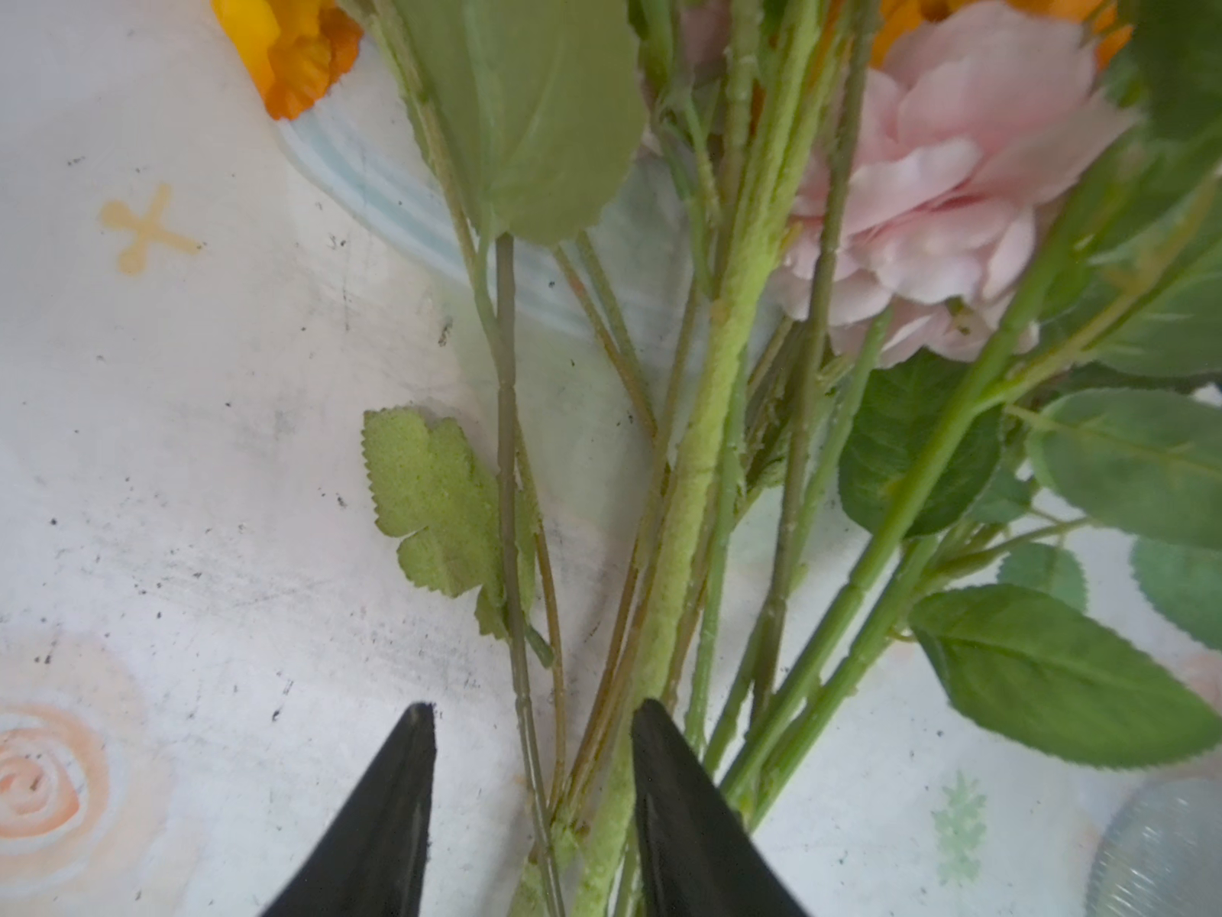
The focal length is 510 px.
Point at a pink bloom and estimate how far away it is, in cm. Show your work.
Location: (984, 116)
Opposite edges: (861, 123), (1036, 238)
Apparent size = √((1036 - 861)² + (238 - 123)²) = 209 px
True size ≈ 4.0 cm
Depth = focal length × true size / apparent size = 510 × 4.0 / 209 = 9.8 cm
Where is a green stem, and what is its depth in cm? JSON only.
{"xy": [505, 329], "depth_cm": 14.6}
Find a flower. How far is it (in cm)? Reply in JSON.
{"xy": [297, 40], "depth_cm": 12.8}
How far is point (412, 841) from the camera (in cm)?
6.9
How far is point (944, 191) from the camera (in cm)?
10.0
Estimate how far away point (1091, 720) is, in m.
0.11
